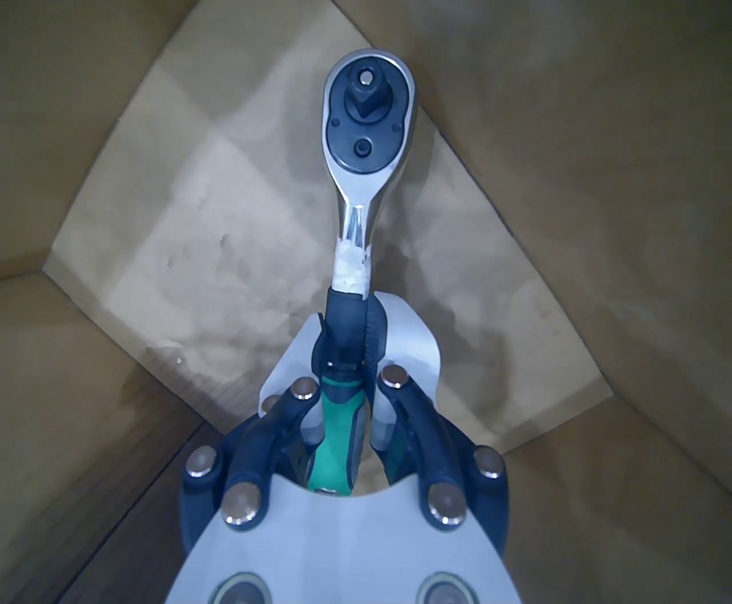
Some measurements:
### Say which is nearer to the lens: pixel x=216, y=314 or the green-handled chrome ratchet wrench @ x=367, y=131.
Going with the green-handled chrome ratchet wrench @ x=367, y=131.

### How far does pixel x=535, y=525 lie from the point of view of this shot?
14.3 centimetres.

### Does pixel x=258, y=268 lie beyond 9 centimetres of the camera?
yes

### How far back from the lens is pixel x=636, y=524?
I'd estimate 11.4 centimetres.

